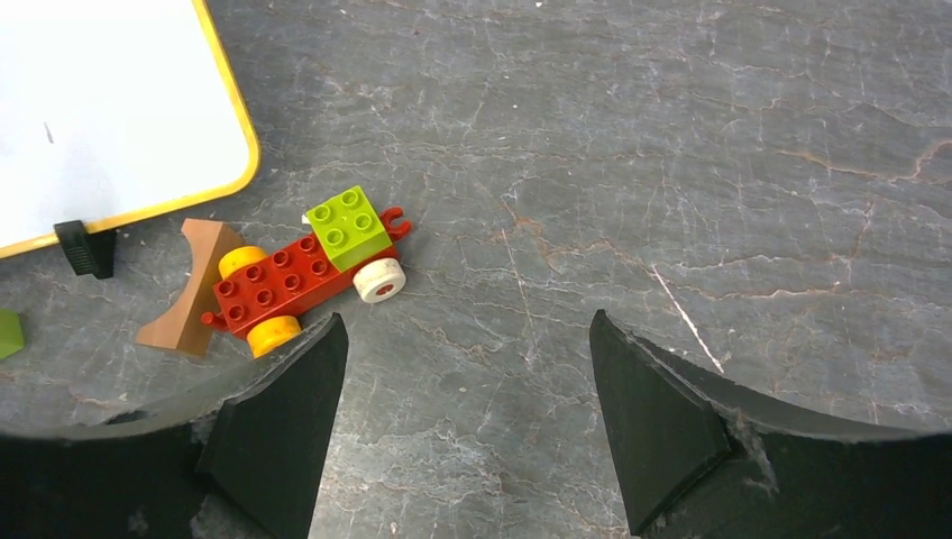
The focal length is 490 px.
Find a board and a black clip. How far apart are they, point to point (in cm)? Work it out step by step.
Board: at (130, 140), depth ≈ 26.9 cm
Black clip: at (88, 247), depth ≈ 27.3 cm
Gap across the image ≈ 6.5 cm
Depth gap = 27.3 − 26.9 = 0.4 cm
Straight-line distance = √(gap across the image² + depth gap²) = √(6.5² + 0.4²) = 6.5 cm
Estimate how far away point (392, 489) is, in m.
0.243
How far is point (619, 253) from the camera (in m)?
0.283
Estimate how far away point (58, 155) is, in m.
0.263
